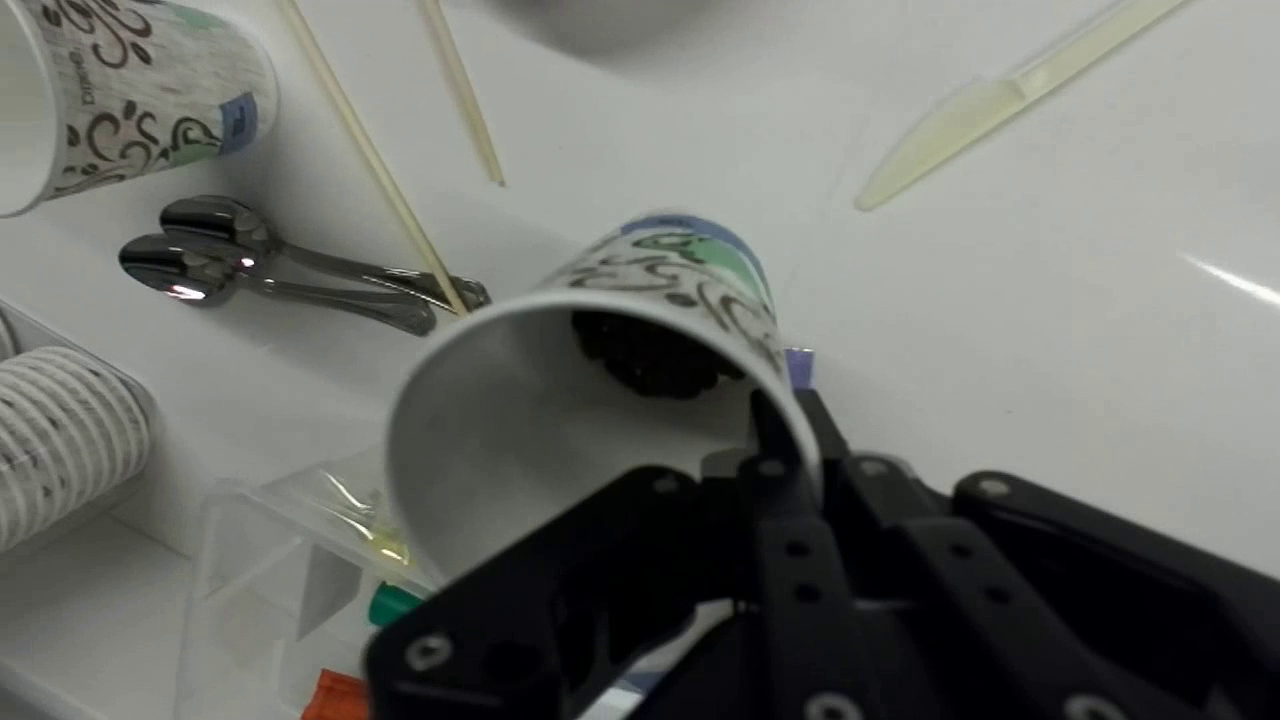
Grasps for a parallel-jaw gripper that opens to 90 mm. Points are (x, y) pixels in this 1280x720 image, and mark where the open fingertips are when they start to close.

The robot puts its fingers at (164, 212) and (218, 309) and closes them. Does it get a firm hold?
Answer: Yes

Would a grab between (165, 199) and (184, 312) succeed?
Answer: Yes

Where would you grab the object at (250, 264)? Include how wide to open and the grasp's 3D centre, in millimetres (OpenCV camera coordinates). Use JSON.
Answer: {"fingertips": [[170, 190], [245, 301]], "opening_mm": 65, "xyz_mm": [-224, -60, 377]}

